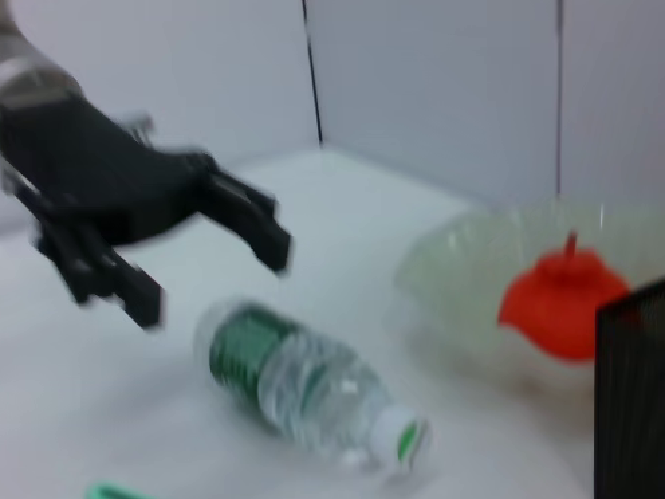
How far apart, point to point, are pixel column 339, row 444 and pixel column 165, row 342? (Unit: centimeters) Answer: About 21.2 centimeters, straight-line.
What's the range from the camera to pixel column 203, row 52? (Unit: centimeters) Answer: It's 91.7 centimeters away.
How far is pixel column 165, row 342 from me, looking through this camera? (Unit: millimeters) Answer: The depth is 613 millimeters.
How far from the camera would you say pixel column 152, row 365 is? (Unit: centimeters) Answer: I'd estimate 58.4 centimeters.
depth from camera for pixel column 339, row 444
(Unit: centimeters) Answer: That's 45.0 centimeters.
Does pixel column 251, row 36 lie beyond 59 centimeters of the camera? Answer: Yes.
